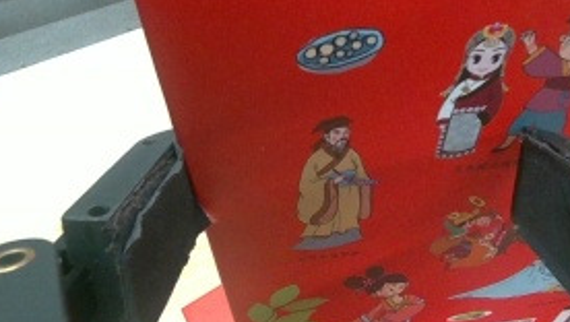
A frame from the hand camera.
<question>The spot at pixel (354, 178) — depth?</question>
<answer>9.5 centimeters</answer>
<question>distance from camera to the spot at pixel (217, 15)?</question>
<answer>6.8 centimeters</answer>
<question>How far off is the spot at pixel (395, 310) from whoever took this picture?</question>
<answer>15.8 centimeters</answer>
